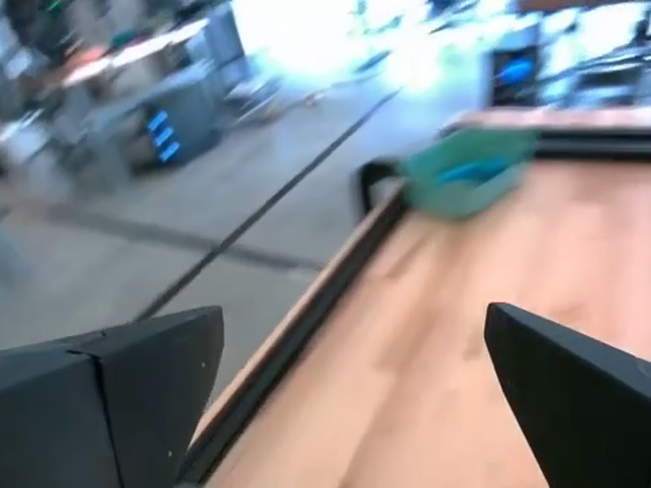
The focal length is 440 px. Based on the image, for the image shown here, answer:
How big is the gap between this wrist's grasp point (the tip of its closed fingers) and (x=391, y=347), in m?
0.311

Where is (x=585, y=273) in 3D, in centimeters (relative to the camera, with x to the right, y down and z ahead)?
(25.3, 2.8, 43.2)

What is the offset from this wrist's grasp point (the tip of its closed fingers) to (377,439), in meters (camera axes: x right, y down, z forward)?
(0.033, 0.130, 0.226)

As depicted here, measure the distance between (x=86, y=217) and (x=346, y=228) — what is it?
75.80 inches

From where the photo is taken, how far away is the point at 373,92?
147.70 inches

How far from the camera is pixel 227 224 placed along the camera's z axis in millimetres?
2455

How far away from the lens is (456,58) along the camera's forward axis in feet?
12.284

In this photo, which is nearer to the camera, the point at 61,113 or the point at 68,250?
the point at 68,250

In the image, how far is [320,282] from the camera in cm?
48.0

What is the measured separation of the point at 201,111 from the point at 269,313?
7.460ft

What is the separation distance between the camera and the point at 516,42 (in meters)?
2.274

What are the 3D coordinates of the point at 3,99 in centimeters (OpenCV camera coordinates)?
(-254.3, -114.0, 337.7)

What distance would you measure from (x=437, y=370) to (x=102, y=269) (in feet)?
7.732

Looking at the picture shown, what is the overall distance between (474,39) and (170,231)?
302.5 centimetres

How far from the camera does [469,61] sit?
365.2 centimetres

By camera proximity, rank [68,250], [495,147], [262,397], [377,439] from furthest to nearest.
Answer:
[68,250] → [495,147] → [262,397] → [377,439]

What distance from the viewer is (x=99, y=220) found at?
2.875m

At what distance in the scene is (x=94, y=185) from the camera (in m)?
3.472

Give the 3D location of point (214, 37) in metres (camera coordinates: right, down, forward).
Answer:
(-0.927, -1.731, 3.655)

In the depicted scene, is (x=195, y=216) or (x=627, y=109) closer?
(x=627, y=109)

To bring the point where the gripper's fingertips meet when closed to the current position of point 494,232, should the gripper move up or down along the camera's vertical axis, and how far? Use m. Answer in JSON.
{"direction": "up", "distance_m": 0.033}

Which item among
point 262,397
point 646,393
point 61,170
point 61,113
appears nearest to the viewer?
point 646,393

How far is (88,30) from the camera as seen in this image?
3269 millimetres

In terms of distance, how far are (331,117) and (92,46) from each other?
184.5 cm

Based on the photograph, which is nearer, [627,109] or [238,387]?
[238,387]

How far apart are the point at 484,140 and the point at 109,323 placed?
6.059ft

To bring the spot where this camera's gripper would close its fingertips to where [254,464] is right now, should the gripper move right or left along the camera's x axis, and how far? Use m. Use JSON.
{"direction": "left", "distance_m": 0.063}
